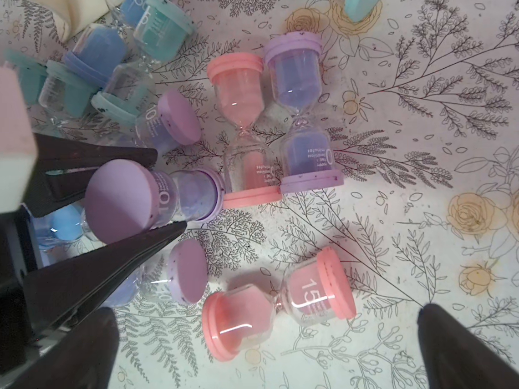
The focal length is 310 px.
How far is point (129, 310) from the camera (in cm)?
27.3
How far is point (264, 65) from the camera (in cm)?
23.5
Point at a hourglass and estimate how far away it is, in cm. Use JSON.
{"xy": [236, 69], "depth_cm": 22.5}
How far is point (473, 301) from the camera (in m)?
0.203
